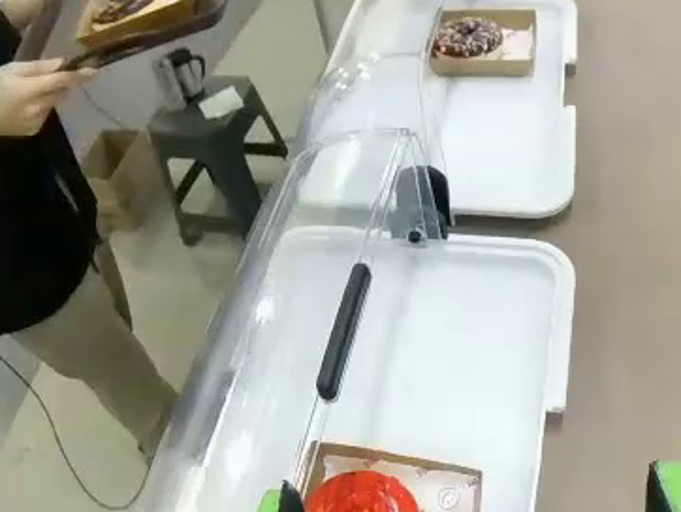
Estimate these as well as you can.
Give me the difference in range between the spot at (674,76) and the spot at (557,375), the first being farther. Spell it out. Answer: ten inches
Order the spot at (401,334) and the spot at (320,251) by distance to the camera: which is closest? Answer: the spot at (320,251)
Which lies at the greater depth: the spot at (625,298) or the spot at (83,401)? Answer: the spot at (83,401)
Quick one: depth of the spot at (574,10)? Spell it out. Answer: thirty-five inches
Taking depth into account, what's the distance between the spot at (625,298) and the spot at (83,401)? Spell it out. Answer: sixty-two inches
